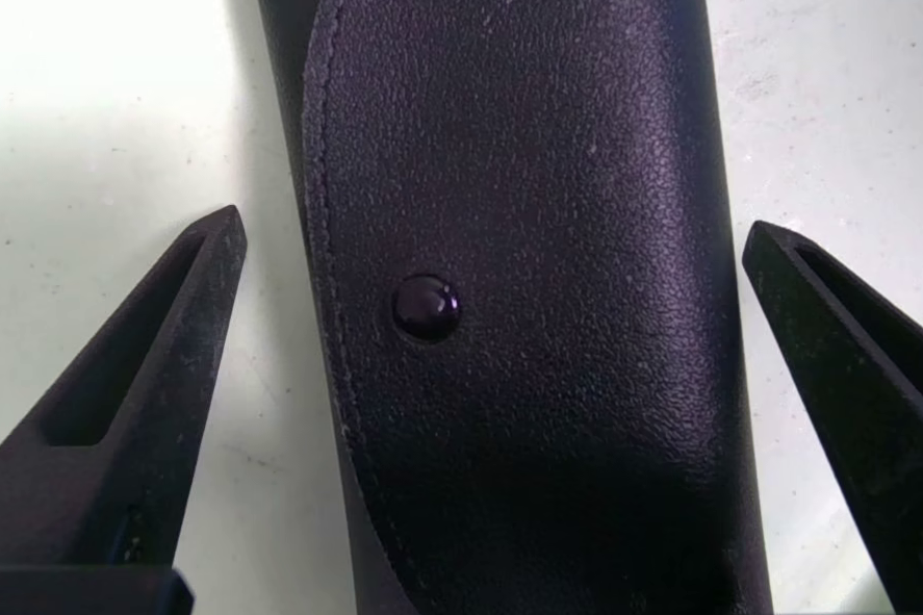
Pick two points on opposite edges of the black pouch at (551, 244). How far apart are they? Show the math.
Actual span ≈ 5.6 cm
Edge pixels: (311, 272), (730, 224)
Apparent span = √((730 - 311)² + (272 - 224)²) = 422 px
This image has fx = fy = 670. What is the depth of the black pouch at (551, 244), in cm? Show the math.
Distance from the camera = focal length · actual span / apparent span = 670 · 5.6 / 422 = 8.9 cm
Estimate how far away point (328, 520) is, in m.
0.126
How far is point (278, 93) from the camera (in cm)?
10.8
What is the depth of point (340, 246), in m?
0.090
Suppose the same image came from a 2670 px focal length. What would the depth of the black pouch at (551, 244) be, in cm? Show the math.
Distance from the camera = focal length · actual span / apparent span = 2670 · 5.6 / 422 = 35.4 cm
